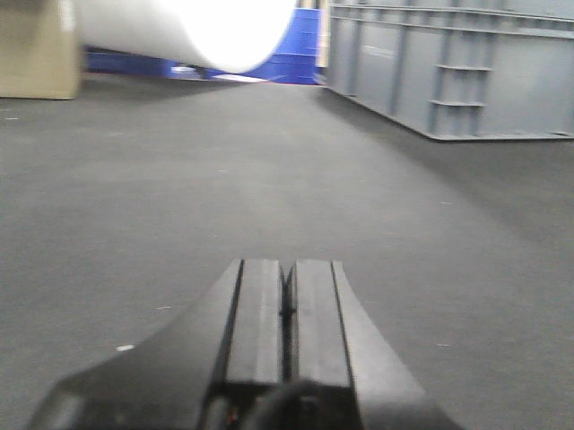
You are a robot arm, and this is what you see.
The spot at pixel (419, 257) sits 430 mm from the camera.
The spot at pixel (361, 361) sits 73 mm from the camera.
The spot at pixel (195, 112) sits 899 mm from the camera.
The spot at pixel (155, 374) sits 64 mm from the camera.
